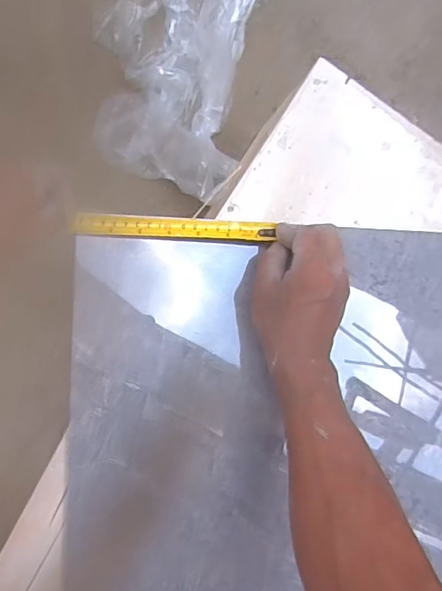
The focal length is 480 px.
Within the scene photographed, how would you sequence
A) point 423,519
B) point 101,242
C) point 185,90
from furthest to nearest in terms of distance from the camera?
point 185,90 → point 423,519 → point 101,242

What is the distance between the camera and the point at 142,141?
0.633 metres

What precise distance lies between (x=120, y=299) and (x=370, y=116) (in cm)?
30.0

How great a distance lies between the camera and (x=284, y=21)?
27.41 inches

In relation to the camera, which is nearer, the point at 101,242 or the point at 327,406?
the point at 327,406

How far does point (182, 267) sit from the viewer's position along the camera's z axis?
16.89 inches

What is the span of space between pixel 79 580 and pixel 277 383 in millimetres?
249

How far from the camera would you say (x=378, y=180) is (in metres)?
0.506

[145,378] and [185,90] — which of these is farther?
[185,90]

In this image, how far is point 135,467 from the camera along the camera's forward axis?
0.408 m

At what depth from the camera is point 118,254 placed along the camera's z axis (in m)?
0.412

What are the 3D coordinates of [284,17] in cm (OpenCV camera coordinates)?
(7.5, -36.2, 69.7)

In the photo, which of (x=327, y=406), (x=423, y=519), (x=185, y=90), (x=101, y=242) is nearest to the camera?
(x=327, y=406)

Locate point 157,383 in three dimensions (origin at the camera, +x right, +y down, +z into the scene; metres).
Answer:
(-0.059, 0.080, 0.418)

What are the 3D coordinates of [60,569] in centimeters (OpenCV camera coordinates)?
(-14.5, 24.8, 39.5)

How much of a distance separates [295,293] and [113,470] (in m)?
0.216

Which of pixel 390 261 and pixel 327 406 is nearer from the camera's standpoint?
pixel 327 406

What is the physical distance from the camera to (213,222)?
43.5 centimetres

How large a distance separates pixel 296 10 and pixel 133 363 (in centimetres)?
54.6

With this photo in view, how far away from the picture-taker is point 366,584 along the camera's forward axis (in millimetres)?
270

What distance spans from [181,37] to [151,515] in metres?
0.579

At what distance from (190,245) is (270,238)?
69 mm

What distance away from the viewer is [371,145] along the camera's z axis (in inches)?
19.94
